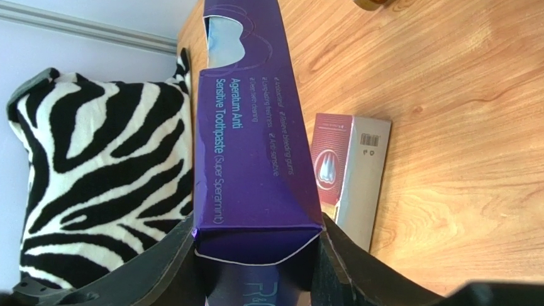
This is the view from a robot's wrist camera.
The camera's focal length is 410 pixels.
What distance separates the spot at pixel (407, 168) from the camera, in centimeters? 32.7
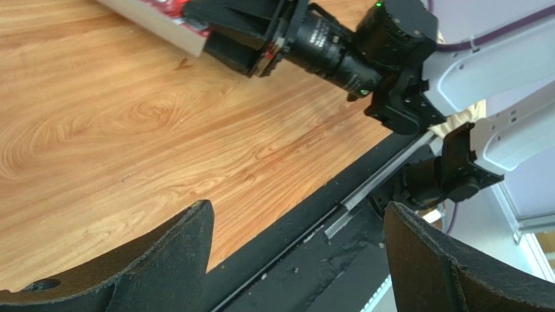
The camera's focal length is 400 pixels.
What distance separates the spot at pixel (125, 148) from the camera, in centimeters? 38.1
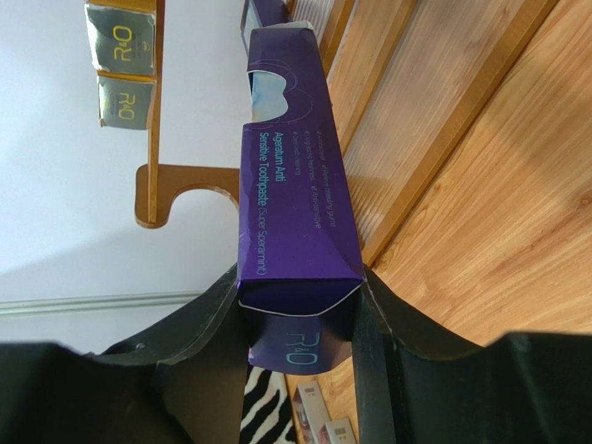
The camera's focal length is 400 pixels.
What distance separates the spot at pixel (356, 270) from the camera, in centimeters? 11.2
